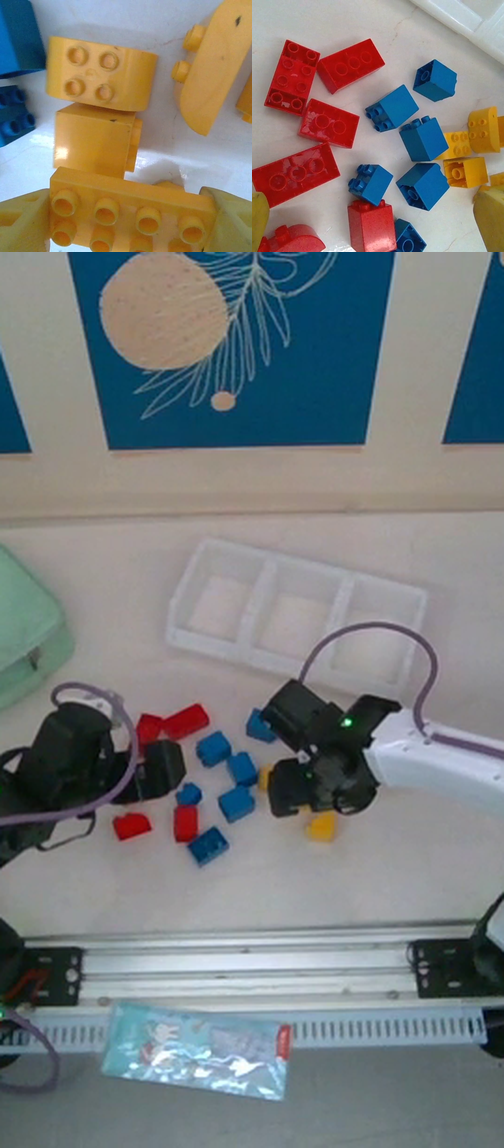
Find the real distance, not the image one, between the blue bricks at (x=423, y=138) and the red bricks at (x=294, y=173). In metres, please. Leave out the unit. 0.130
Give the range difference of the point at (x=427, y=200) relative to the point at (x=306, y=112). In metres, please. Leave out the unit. 0.037
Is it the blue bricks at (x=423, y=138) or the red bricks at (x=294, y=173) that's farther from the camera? blue bricks
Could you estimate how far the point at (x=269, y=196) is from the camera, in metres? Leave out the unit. 0.149
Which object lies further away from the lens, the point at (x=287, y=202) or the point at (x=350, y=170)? point at (x=350, y=170)
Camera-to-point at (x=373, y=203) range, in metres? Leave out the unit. 0.179
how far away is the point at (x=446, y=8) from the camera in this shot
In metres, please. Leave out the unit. 0.269
